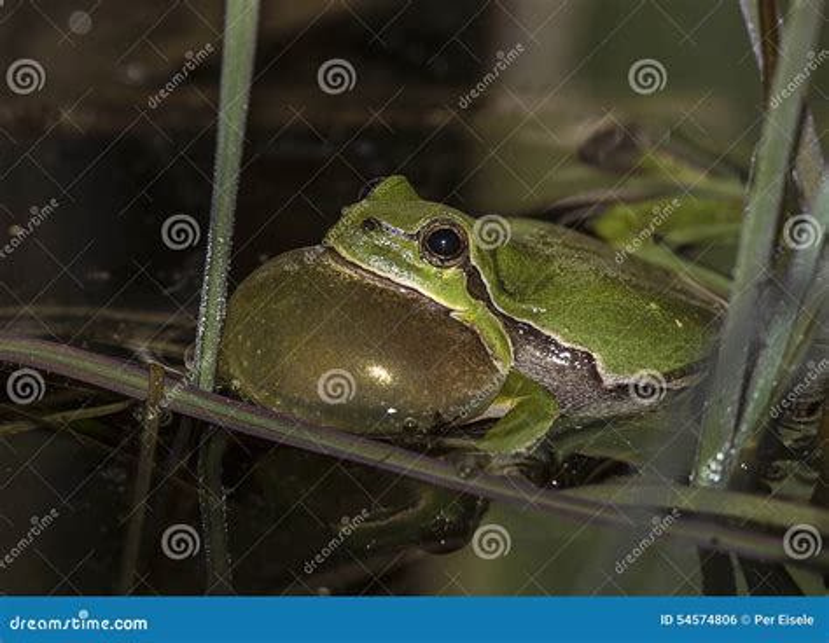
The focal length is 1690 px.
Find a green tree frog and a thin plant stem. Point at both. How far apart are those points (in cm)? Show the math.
Green tree frog: pixel (460, 327), depth ≈ 16.8 cm
Thin plant stem: pixel (142, 477), depth ≈ 16.2 cm
Difference across the image ≈ 3.4 cm
Depth difference = 16.8 - 16.2 = 0.6 cm
Distance = √(difference across the image² + depth difference²) = √(3.4² + 0.6²) = 3.5 cm
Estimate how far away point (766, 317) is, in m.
0.161
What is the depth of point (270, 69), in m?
0.218
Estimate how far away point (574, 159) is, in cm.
20.1
